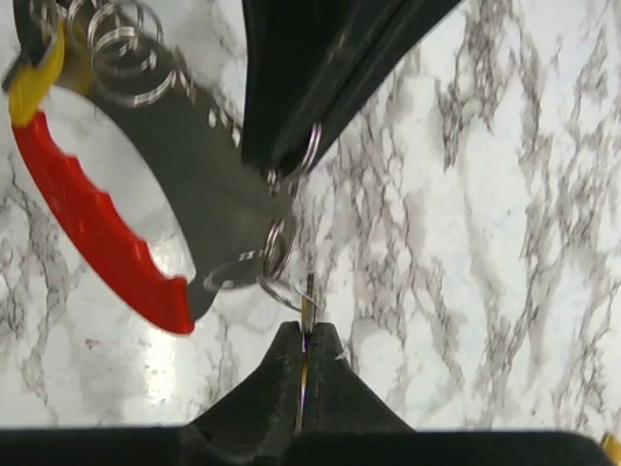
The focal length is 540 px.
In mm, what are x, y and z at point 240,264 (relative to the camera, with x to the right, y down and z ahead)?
(-20, 9, 157)

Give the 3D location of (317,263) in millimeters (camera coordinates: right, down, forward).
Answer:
(6, 24, 414)

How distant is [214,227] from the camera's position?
158mm

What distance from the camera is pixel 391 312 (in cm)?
44.5

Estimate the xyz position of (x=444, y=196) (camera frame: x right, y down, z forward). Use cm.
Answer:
(11.3, -3.1, 45.3)

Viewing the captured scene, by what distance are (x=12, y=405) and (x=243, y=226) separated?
0.914 ft

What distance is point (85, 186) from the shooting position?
196 mm

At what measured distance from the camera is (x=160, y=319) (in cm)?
17.8

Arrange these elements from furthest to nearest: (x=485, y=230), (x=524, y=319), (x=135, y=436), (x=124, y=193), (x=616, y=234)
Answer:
(x=616, y=234) > (x=524, y=319) > (x=485, y=230) > (x=124, y=193) > (x=135, y=436)

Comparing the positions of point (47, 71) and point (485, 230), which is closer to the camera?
point (47, 71)

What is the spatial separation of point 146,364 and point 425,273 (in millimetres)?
234

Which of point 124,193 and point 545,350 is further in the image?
point 545,350

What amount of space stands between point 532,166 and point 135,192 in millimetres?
346

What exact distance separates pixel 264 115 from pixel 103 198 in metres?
0.089

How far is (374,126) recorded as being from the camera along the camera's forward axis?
419mm

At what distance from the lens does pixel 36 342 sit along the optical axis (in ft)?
1.127

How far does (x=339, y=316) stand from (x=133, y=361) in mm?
158

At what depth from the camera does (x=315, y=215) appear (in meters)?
0.409

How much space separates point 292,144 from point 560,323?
0.483m

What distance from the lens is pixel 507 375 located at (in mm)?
505

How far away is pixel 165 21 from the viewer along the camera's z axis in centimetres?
35.3

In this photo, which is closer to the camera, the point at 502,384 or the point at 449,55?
the point at 449,55

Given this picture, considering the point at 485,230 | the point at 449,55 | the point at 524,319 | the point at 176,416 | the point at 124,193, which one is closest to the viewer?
the point at 124,193
